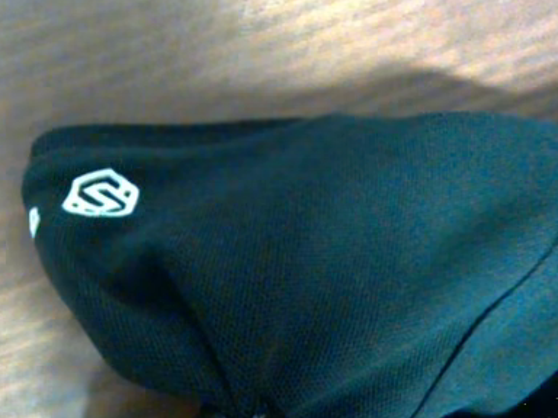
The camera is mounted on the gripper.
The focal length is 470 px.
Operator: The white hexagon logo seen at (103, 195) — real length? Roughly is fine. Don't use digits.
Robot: Two centimetres
